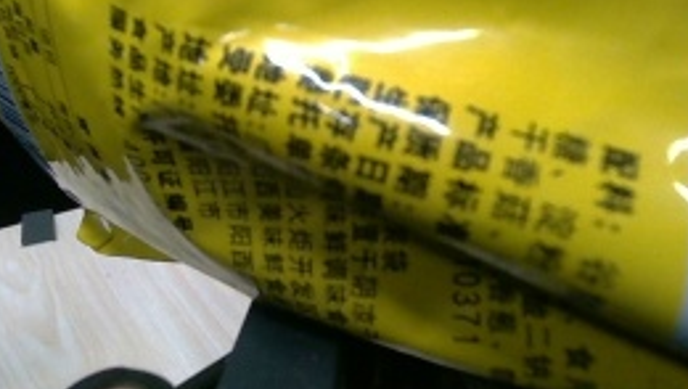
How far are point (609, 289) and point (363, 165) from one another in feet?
0.075

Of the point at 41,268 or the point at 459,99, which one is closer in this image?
the point at 459,99

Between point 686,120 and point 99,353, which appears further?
point 99,353

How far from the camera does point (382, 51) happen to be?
52mm

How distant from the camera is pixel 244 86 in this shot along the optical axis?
0.173 feet

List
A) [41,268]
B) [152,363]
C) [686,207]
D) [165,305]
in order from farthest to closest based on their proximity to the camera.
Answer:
[41,268], [165,305], [152,363], [686,207]

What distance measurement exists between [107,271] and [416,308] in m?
0.328

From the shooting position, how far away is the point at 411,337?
64 mm

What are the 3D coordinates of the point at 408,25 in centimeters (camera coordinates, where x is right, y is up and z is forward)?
(0.6, 1.5, 5.2)

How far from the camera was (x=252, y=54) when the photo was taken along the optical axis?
5.3 cm

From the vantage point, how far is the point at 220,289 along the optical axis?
0.333m

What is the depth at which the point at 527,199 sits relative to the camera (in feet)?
0.161

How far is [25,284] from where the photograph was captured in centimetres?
33.5

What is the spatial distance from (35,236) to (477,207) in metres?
0.402

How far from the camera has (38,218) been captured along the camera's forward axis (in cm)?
40.6

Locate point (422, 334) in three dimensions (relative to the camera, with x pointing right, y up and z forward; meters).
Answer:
(0.008, -0.015, 0.063)

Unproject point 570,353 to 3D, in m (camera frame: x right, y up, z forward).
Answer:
(0.022, -0.015, 0.058)

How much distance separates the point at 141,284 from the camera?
336 millimetres

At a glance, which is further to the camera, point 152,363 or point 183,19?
point 152,363

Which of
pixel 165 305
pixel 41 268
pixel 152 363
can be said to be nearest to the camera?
pixel 152 363

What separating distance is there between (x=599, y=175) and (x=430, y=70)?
16 millimetres
